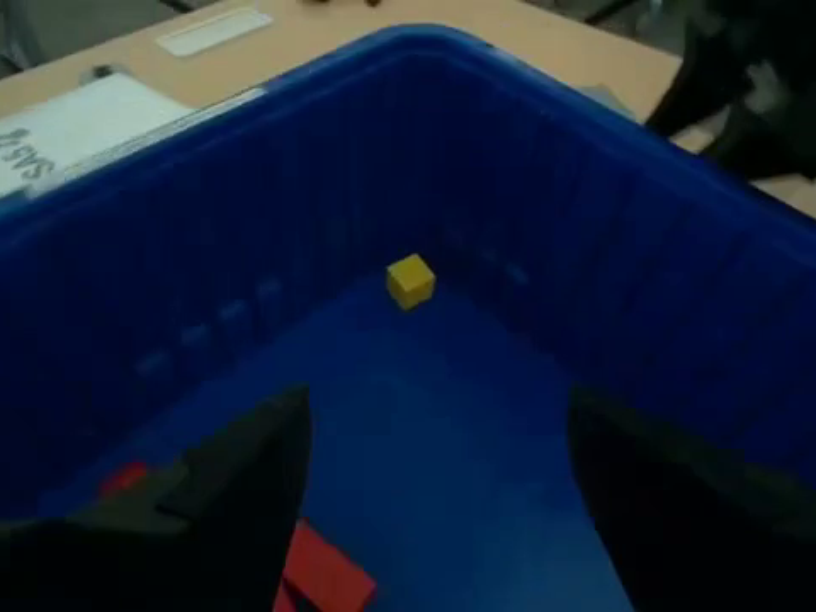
> If someone said the small yellow block at (412, 279) is nearer the camera than the red block at (335, 585), would they be right or wrong?
wrong
> Reading the photo as a north-up map, which of the red block at (335, 585) or the small yellow block at (412, 279) would you reach first when walking in from its northern edge?
the small yellow block
